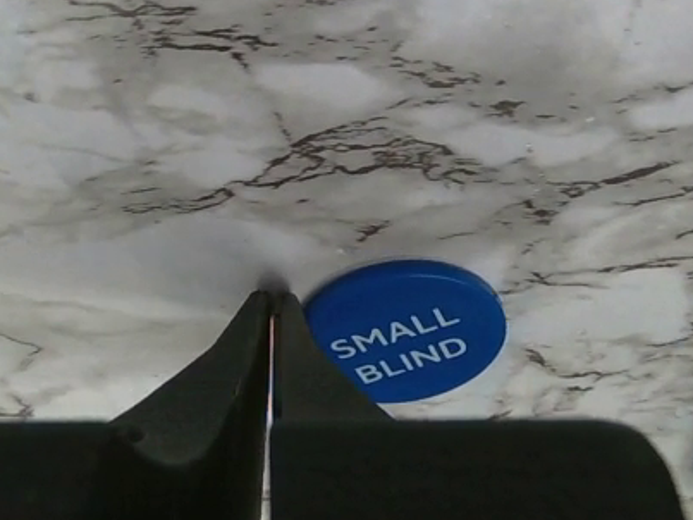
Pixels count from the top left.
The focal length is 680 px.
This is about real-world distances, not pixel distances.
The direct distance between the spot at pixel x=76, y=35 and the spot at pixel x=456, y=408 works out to 13.6 cm.
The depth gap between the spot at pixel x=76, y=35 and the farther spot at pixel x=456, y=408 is 8.7 cm.
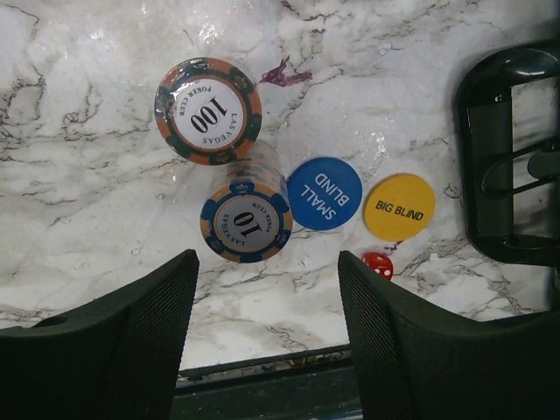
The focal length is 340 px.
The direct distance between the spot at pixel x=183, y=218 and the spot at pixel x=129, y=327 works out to 13.9 cm.
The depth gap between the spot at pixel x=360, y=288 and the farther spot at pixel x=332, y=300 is 14.8 cm.
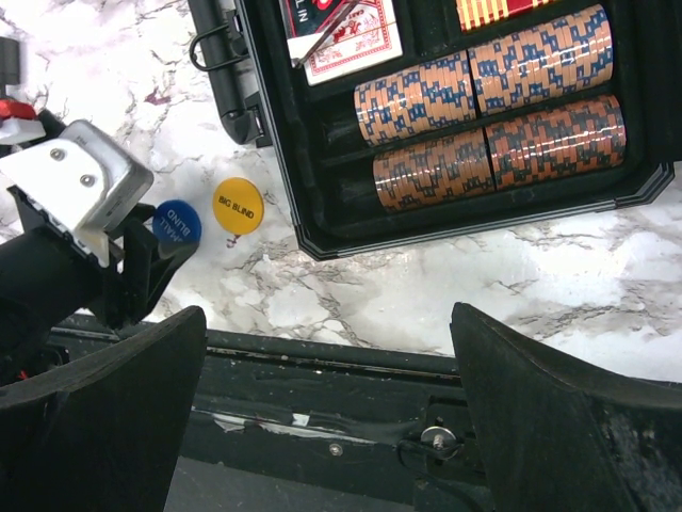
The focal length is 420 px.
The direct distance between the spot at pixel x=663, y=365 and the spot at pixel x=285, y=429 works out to 30.7 cm.
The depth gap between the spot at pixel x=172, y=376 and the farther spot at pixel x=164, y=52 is 22.2 cm.
